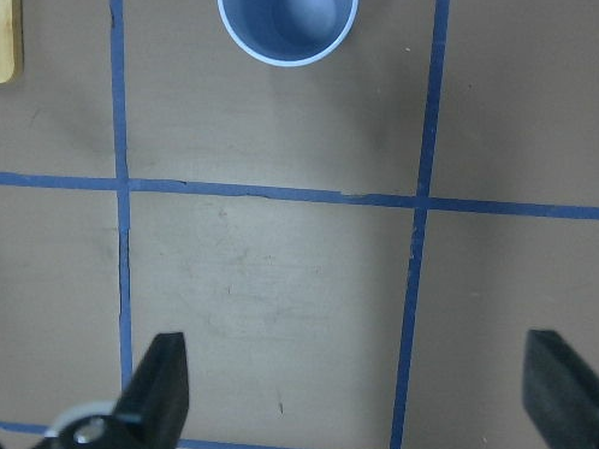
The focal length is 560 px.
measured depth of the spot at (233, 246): 45.4 cm
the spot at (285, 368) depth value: 47.4 cm
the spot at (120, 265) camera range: 46.5 cm
